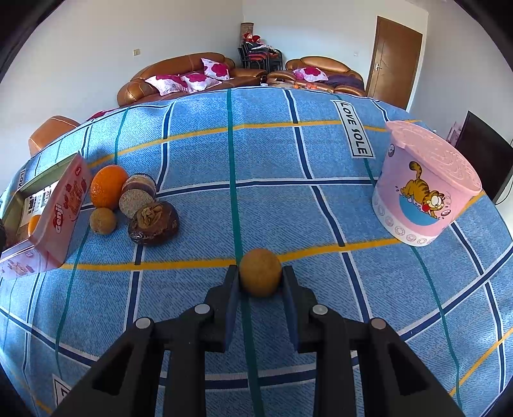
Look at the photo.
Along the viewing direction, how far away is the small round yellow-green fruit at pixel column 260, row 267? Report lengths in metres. about 0.110 metres
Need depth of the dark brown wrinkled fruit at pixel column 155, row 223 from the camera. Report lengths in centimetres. about 12.8 centimetres
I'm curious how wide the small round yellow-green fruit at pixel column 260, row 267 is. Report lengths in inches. about 0.9 inches
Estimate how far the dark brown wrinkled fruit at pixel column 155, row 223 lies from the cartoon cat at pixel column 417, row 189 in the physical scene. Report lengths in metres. about 0.194 metres
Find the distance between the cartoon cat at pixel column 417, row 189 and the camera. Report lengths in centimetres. about 10.9 centimetres
